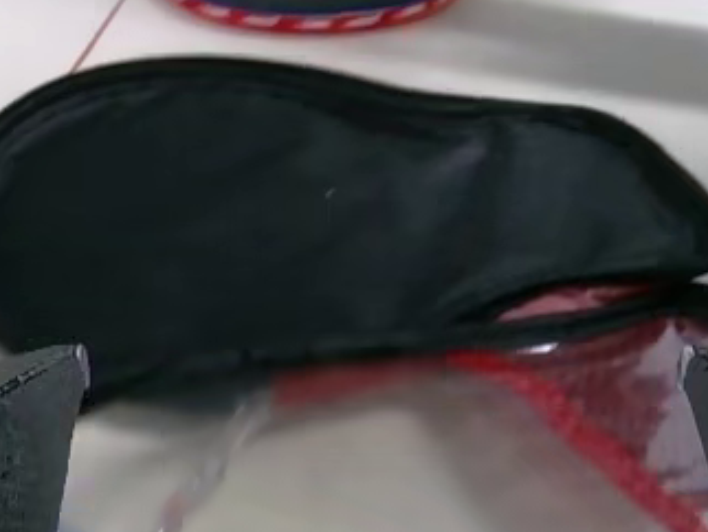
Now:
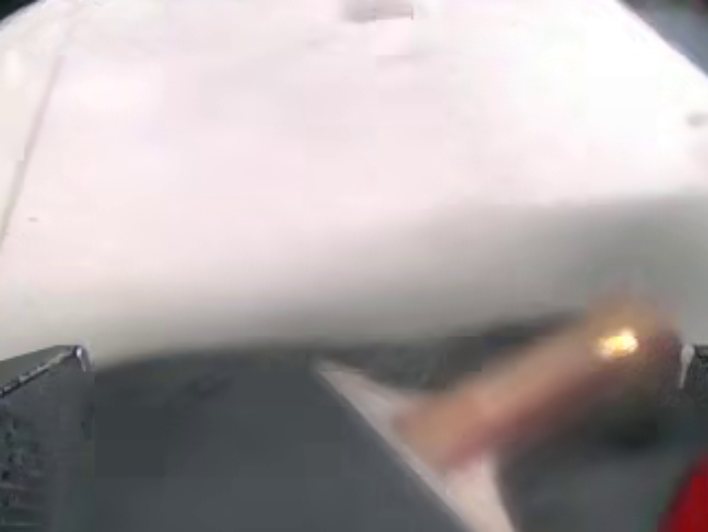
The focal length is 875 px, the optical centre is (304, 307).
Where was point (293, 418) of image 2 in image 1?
[317, 127]
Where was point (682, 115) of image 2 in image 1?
out of view
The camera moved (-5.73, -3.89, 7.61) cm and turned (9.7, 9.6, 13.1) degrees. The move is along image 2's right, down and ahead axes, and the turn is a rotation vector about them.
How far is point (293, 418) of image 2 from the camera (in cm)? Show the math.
Same point in image 1: (317, 127)
Lens distortion: small
Without the rotation = (317, 127) rotated by (-9.7, -9.6, -13.1) degrees = (147, 294)
Disparity in x = 147 − 293 = -146 px
Pixels from centre = 147 − 304 = -157 px
Depth = (focal length × move right − pixels from centre × move ahead) / disparity = (875 × (-5.73) − (-157) × 7.61) / (-146) = (-5013.75 − (-1194.77)) / (-146) = -3818.98 / (-146) = 26.2 cm
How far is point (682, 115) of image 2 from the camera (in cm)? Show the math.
Same point in image 1: out of view, so can't triangulate
Depth by eye ≈ 48.1 cm
